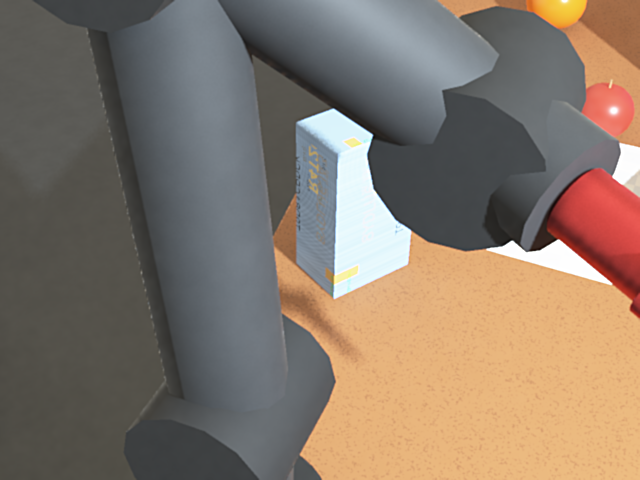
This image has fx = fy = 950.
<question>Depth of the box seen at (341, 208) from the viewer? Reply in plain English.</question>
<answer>Roughly 857mm.</answer>
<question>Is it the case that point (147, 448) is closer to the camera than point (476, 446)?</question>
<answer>Yes.</answer>
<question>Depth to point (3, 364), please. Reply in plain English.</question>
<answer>The camera is 1854mm from point (3, 364).</answer>
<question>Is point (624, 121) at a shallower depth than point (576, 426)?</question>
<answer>No.</answer>
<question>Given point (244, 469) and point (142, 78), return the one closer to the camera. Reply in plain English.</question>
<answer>Should be point (142, 78).</answer>
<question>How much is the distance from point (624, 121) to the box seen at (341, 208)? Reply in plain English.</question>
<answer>That's roughly 442mm.</answer>
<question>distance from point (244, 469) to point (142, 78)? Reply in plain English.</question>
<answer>They're about 247mm apart.</answer>
